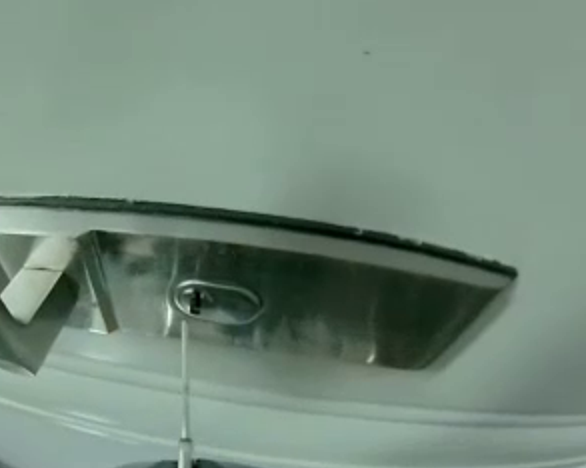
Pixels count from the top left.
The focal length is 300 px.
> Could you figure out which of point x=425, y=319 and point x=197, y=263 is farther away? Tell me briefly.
Point x=425, y=319 is deeper.
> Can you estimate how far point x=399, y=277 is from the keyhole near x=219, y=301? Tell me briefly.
Approximately 7.1 cm.
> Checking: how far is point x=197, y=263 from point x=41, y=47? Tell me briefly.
That's roughly 8.9 cm.
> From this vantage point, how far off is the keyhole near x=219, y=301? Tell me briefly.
11.9 cm.
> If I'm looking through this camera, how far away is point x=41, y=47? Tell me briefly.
Around 6.7 cm.
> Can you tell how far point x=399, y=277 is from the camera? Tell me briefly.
Around 11.8 cm.
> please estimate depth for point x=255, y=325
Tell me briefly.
Estimated at 13.0 cm.
